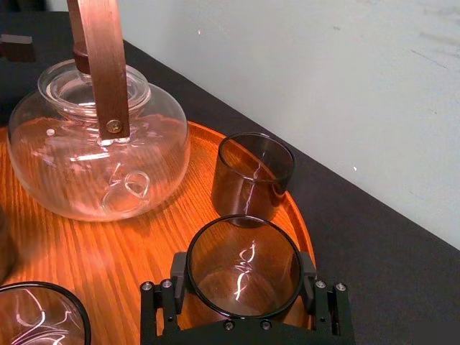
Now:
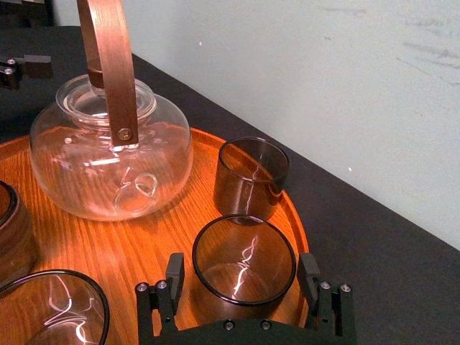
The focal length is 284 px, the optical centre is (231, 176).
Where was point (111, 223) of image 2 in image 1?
[100, 223]
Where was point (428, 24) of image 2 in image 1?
[449, 12]
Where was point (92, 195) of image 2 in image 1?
[79, 193]
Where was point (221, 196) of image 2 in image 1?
[219, 196]
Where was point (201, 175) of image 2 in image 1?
[198, 173]
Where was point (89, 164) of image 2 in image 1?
[75, 159]
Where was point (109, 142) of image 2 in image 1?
[97, 135]
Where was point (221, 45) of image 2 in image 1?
[221, 34]
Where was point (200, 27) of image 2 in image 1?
[200, 15]
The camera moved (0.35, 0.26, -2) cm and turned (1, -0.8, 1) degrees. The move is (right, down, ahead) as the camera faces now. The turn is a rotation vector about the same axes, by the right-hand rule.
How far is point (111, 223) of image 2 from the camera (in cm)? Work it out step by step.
Match in image 1: (100, 223)
Lens distortion: small
Corrected for the turn = (100, 223) rotated by (-1, 0.8, -1) degrees = (105, 230)
Shift in y = 230 - 223 = 7 px, too small to triangulate
Estimated depth: about 25.3 cm
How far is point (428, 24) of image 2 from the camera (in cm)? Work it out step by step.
Match in image 1: (449, 12)
Lens distortion: small
Corrected for the turn = (449, 12) rotated by (-1, 0.8, -1) degrees = (450, 13)
Shift in x = 450 - 428 = 22 px
Pixels from centre = 450 - 231 = 219 px
Depth = (focal length * move right - pixels from centre * move ahead) / shift = (284 * 0.35 - 219 * (-2)) / 22 = (99.4 - (-438)) / 22 = 537.4 / 22 = 24.4 cm
